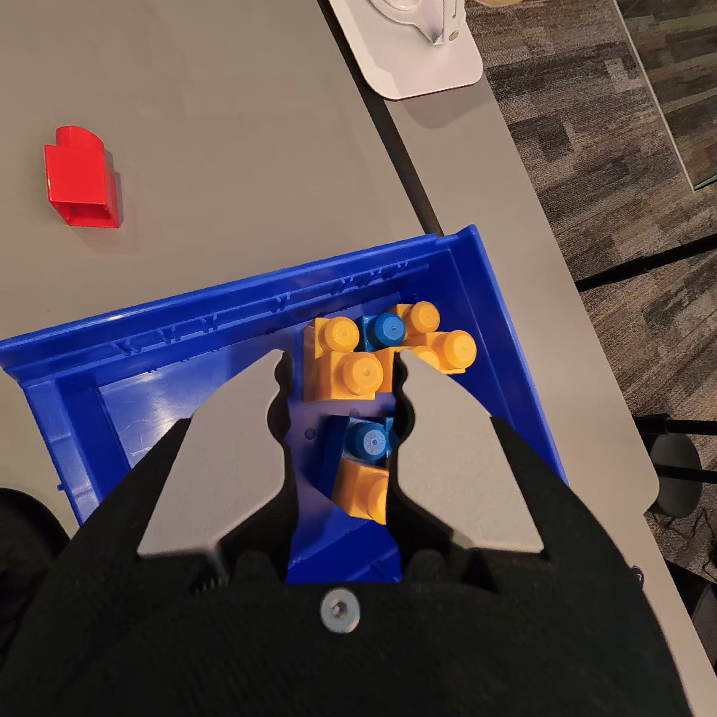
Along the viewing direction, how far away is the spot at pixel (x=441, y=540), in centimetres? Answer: Close to 6.5 centimetres.
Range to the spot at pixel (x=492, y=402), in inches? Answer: I'd estimate 11.0 inches.
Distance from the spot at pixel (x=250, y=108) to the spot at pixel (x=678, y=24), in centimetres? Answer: About 328.6 centimetres.
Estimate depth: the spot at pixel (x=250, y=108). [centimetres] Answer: The camera is 30.5 centimetres from the spot at pixel (x=250, y=108).
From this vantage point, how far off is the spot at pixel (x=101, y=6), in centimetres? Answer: The camera is 27.0 centimetres from the spot at pixel (x=101, y=6).
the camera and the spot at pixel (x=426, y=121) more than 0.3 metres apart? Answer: Yep
